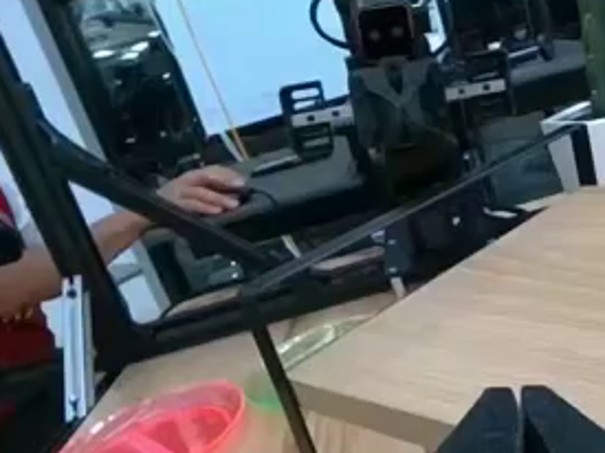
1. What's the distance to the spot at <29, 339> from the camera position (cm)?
roughly 94.7 cm
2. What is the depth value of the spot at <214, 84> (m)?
roughly 3.621 m
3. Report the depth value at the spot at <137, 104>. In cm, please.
roughly 390.8 cm
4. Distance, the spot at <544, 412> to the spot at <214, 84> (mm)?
roughly 3623 mm
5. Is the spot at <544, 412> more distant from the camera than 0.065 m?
yes
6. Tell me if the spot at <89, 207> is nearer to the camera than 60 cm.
no
